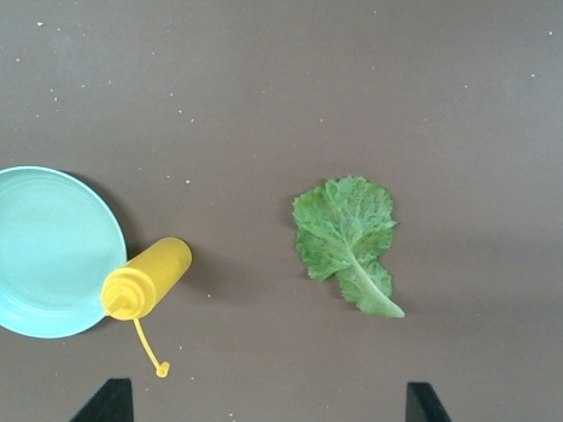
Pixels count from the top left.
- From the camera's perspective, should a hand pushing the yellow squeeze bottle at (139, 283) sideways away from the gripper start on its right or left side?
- Right.
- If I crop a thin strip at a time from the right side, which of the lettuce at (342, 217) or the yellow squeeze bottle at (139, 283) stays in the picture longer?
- The yellow squeeze bottle.
